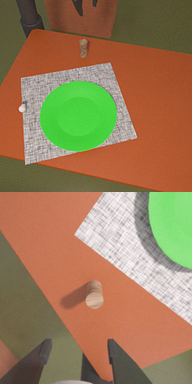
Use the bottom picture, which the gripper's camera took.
How far away does the cylinder at pixel (94, 294) sit from the point where this was shot?
=> 27.2 cm
Please report the distance between the lens and the surface at (101, 355).
=> 39.9 cm
Say the depth of the plate at pixel (189, 227).
=> 29.9 cm
Depth to the surface at (122, 327), please.
=> 37.3 cm
Can you tell how far the surface at (153, 275) is from the camera?
=> 33.3 cm
If I'm looking through this camera, how far away is the surface at (120, 314)?
=> 36.1 cm
What's the range from the camera to the surface at (46, 324)?
=> 130.0 cm
